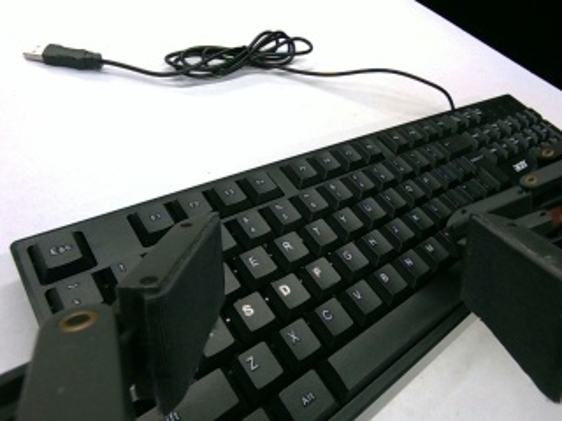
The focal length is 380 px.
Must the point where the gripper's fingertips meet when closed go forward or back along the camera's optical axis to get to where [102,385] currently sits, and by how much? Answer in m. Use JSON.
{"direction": "back", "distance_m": 0.057}

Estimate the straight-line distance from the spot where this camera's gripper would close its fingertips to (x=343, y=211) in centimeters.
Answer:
9.2

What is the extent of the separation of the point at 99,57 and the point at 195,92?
0.07m

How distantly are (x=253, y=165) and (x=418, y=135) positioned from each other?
0.12 m

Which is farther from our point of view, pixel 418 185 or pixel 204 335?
pixel 418 185

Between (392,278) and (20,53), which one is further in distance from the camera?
(20,53)

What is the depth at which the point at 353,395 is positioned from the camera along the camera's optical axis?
0.15 m

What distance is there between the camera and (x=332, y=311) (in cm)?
16.3

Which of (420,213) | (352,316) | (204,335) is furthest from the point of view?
(420,213)

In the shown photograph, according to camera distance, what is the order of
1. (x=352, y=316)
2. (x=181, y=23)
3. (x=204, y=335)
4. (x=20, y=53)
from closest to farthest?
(x=204, y=335) → (x=352, y=316) → (x=20, y=53) → (x=181, y=23)

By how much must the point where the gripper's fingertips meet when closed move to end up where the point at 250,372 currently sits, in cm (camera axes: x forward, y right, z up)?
(2.7, -3.1, -5.1)

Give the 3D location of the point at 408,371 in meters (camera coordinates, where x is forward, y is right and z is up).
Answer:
(0.173, 0.059, -0.075)

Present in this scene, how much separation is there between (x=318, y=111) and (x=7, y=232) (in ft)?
0.71

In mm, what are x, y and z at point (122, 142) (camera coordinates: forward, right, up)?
(235, -94, 40)

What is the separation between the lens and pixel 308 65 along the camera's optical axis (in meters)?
0.36

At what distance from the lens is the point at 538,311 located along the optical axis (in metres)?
0.07

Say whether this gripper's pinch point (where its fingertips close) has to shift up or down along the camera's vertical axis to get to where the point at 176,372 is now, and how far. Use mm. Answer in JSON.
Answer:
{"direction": "down", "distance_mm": 25}

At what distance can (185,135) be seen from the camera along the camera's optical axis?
0.25 m

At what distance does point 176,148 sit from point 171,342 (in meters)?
0.18

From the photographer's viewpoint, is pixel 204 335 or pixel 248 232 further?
pixel 248 232

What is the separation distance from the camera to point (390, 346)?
0.523 ft

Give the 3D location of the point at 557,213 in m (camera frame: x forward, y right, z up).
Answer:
(0.180, 0.140, -0.001)

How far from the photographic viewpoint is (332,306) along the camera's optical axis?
165mm

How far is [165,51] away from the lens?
12.49 inches

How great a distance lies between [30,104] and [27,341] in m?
0.15

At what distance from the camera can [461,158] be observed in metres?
0.26
